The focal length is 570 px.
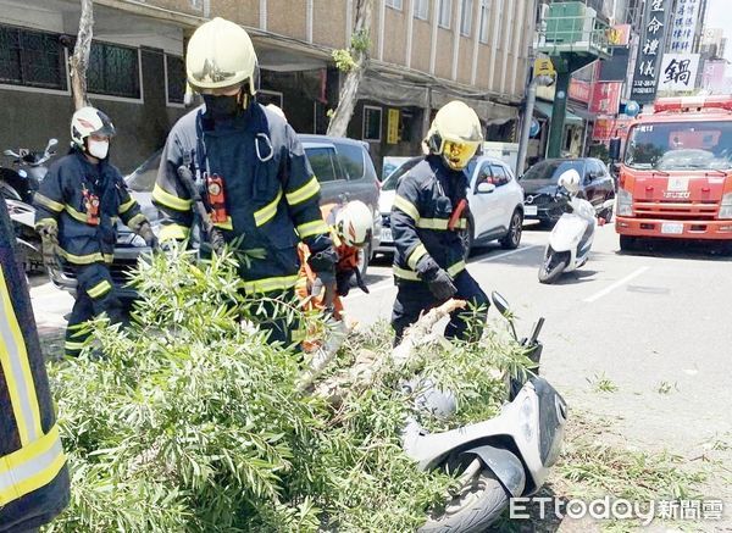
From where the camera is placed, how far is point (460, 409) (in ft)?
7.75

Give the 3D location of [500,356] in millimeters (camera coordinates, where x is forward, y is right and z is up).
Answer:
(2467, 579, -388)

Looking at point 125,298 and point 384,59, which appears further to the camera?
point 384,59

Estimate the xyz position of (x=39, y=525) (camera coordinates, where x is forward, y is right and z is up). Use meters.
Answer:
(0.86, -0.49, -0.39)

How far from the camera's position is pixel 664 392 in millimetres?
4148

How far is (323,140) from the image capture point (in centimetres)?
723

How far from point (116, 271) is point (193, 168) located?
2.91 meters

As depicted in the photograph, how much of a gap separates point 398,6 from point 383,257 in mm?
10109

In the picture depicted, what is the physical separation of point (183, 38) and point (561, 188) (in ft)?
23.8

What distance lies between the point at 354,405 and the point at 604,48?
950 inches

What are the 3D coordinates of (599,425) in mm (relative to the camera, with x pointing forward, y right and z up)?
(3549, 1443, -980)

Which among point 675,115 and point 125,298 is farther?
point 675,115

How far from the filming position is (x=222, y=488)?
1.67m

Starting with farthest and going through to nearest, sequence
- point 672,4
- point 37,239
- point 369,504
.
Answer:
point 672,4 → point 37,239 → point 369,504

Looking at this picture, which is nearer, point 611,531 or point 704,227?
point 611,531

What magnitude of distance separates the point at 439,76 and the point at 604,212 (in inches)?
365

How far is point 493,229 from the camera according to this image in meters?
9.49

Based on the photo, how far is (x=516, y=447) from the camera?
7.39 feet

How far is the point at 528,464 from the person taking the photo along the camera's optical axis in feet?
7.39

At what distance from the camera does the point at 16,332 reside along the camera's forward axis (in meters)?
0.80

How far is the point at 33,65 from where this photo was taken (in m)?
9.19

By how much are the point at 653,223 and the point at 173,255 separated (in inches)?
365

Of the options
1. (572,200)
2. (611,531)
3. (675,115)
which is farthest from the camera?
(675,115)
